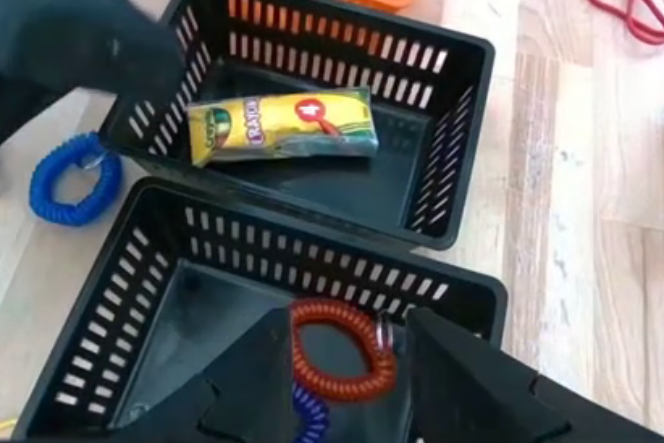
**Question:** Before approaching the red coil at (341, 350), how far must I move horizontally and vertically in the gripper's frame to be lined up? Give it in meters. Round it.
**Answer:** right 0.01 and down 0.08

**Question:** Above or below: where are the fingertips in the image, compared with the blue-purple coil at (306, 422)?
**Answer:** Above

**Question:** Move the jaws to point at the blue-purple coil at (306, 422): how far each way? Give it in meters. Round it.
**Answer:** left 0.01 and down 0.10

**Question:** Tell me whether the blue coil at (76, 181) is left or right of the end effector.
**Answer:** left

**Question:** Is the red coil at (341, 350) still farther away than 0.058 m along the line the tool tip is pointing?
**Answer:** Yep

